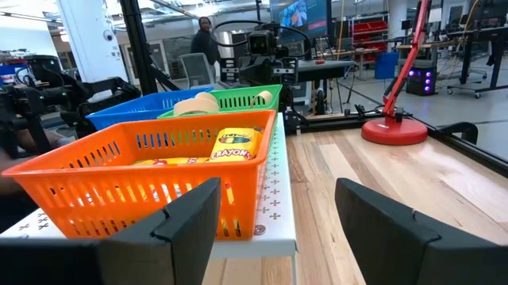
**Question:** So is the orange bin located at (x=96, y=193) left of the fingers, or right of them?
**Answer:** left

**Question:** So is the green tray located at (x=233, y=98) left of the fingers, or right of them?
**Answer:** left

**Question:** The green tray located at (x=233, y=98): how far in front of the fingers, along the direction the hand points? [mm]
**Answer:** 265 mm

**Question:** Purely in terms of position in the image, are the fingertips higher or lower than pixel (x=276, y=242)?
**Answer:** higher

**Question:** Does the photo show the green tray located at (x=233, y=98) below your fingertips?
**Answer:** no

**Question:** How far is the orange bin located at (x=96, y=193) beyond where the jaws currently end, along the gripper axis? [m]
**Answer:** 0.035 m

